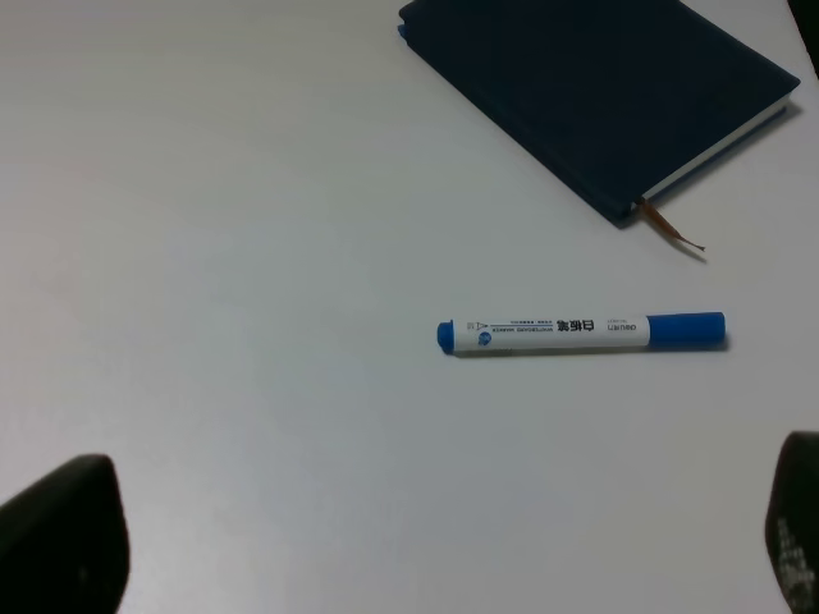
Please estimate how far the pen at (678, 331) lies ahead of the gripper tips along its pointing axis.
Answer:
9.8in forward.
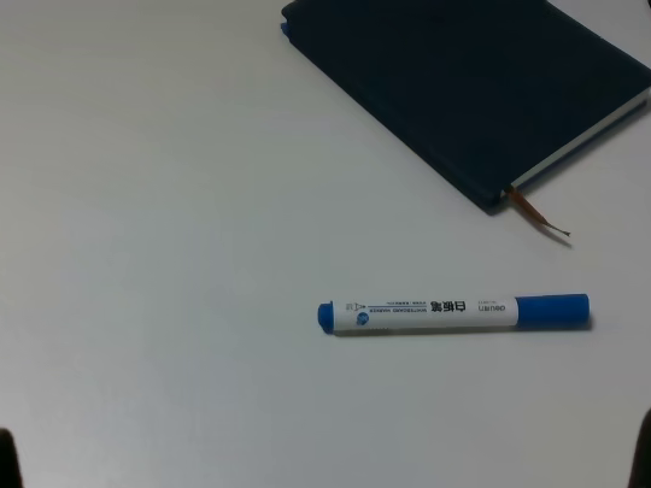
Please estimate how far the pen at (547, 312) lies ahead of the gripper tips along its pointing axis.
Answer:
9.8in forward.
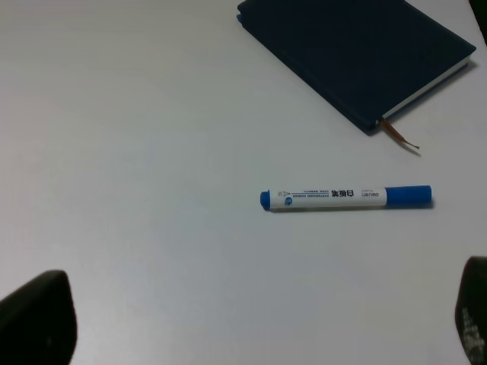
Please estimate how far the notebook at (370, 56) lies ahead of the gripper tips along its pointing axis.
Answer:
15.0in forward.
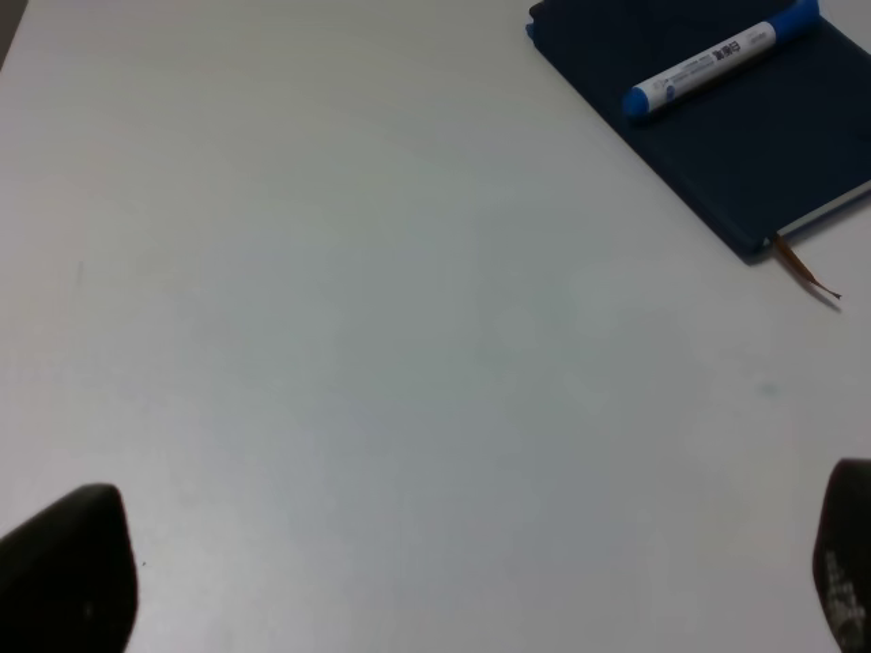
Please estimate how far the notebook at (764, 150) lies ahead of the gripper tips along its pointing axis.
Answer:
13.8in forward.
